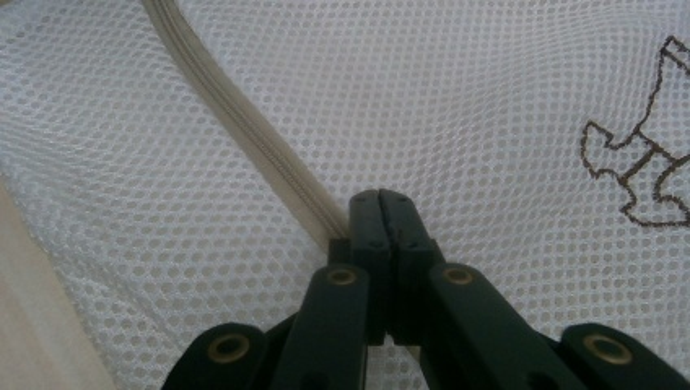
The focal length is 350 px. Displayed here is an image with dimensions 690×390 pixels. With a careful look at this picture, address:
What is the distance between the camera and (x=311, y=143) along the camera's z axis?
11.6 cm

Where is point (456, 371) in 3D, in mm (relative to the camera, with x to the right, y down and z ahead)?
(20, 31, 62)

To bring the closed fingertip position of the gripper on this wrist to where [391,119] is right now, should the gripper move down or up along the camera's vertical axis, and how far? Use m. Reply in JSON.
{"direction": "up", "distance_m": 0.036}

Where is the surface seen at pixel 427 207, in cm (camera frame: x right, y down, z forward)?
(2.6, 0.3, 11.0)

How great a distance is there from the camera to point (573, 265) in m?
0.10

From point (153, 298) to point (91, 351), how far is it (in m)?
0.02

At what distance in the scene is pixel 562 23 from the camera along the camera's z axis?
143mm

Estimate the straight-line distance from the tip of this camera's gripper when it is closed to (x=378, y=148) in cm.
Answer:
2.6

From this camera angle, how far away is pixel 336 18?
13.8 centimetres

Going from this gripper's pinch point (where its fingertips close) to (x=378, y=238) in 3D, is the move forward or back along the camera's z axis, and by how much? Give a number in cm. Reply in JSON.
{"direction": "back", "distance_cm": 3.0}

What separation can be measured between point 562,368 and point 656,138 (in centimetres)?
10.5

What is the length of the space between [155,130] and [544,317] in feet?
0.41

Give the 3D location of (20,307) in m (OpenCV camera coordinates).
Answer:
(-0.082, 0.028, 0.089)

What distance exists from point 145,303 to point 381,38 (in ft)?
0.40

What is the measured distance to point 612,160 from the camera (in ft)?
0.38

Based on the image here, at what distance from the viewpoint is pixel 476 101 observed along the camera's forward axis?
129 mm

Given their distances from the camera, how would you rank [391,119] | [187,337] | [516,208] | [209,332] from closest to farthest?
1. [209,332]
2. [187,337]
3. [516,208]
4. [391,119]

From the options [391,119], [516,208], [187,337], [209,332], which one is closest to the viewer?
[209,332]

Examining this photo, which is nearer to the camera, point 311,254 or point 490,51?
point 311,254

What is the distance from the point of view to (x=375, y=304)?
0.262 ft

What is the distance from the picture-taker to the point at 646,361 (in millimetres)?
53

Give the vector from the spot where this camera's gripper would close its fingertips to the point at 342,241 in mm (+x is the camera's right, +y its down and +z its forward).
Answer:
(-9, 3, -23)

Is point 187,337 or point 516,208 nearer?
point 187,337

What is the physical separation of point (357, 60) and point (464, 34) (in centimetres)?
4.7

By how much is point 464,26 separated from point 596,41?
0.158 feet

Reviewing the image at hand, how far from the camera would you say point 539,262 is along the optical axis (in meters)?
0.10

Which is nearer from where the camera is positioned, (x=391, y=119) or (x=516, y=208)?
(x=516, y=208)
